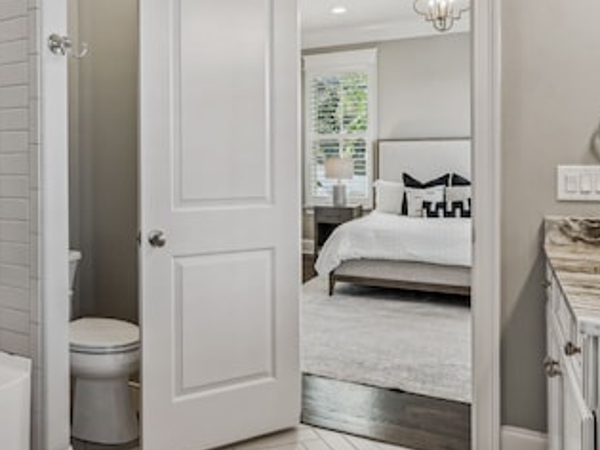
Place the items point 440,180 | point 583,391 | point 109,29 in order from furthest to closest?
point 440,180
point 109,29
point 583,391

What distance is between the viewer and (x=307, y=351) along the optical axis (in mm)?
3695

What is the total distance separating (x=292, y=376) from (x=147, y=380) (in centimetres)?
67

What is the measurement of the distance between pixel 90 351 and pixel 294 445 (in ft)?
3.05

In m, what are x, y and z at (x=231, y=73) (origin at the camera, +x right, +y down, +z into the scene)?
(-0.29, -0.62, 2.33)

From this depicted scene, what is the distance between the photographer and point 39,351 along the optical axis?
1.89m

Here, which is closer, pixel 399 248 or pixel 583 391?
pixel 583 391

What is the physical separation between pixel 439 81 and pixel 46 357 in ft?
19.6

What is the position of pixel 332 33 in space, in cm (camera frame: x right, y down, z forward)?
(38, -237, 710)

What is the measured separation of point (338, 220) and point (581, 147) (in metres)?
4.49

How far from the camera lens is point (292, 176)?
2.53 meters

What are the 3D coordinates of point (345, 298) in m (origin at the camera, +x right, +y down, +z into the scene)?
(0.37, 0.62, 5.12)

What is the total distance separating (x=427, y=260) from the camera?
15.9ft

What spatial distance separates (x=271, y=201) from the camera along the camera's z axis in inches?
97.2

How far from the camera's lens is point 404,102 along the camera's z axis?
7.04 m

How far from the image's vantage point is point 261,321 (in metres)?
2.48

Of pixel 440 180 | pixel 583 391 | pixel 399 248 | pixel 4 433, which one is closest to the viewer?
pixel 583 391

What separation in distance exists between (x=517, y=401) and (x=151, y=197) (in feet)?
5.14

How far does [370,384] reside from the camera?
10.4ft

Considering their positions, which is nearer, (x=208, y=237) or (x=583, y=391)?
(x=583, y=391)

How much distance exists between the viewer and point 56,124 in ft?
6.22

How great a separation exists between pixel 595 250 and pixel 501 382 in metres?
0.61
